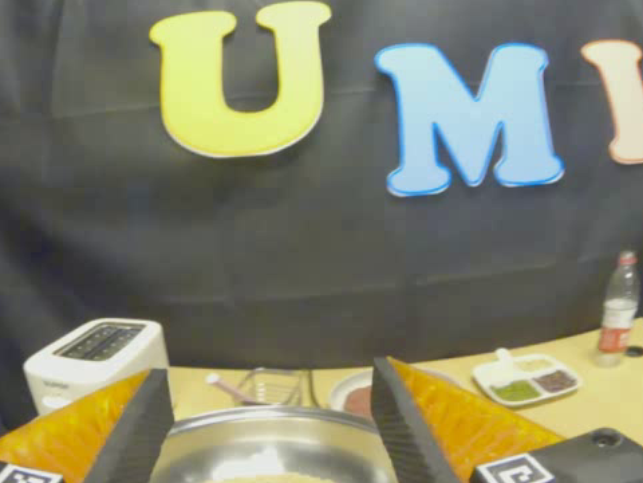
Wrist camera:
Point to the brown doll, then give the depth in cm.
not in the image
